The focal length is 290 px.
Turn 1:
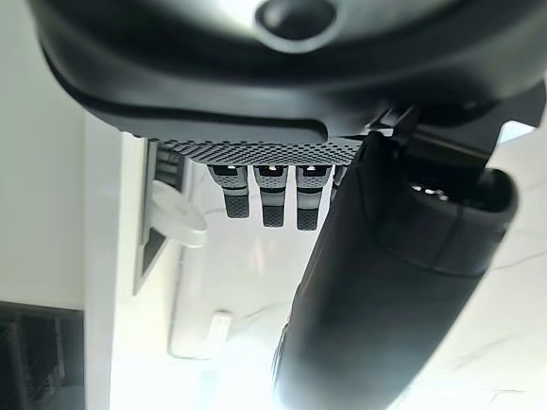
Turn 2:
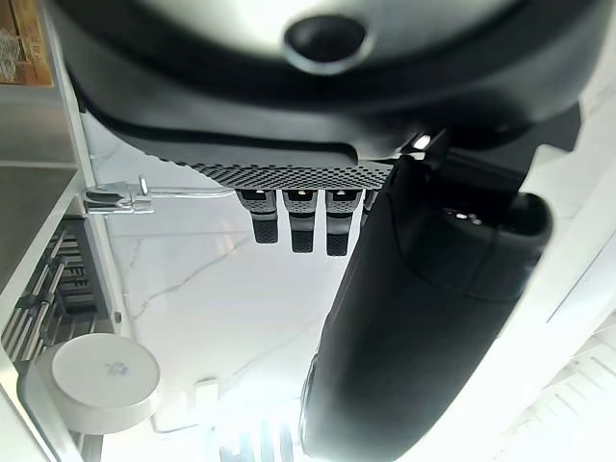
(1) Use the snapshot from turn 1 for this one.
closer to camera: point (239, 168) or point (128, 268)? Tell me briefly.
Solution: I'd say point (239, 168).
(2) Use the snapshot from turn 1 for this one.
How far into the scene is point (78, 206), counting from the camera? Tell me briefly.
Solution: I'd say 378 millimeters.
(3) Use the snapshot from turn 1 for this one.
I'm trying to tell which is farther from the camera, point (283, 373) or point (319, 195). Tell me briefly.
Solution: point (319, 195)
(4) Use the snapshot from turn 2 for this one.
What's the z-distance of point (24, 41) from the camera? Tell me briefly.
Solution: Around 340 millimeters.
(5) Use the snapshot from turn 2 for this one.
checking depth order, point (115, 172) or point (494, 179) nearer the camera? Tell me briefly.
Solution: Point (494, 179), it seems.
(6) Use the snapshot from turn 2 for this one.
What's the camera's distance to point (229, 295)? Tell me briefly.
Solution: The depth is 821 millimeters.
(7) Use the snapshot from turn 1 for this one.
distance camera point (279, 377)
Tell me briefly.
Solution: Roughly 80 millimeters.
